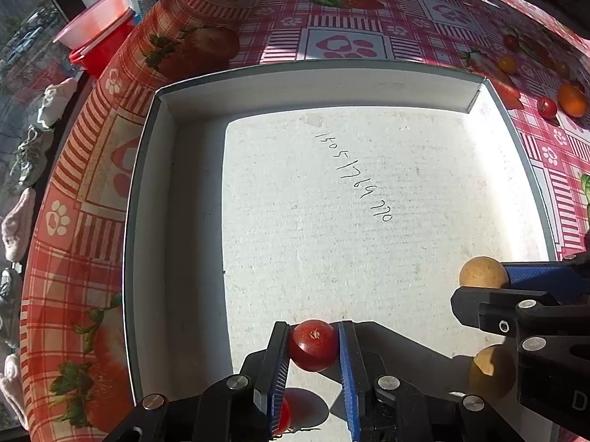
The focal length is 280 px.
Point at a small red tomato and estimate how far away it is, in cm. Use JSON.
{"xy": [314, 345], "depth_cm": 10.6}
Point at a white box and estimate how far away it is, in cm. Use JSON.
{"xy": [163, 140], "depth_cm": 13.1}
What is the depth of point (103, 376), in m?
0.113
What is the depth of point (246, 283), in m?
0.133
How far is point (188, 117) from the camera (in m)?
0.145
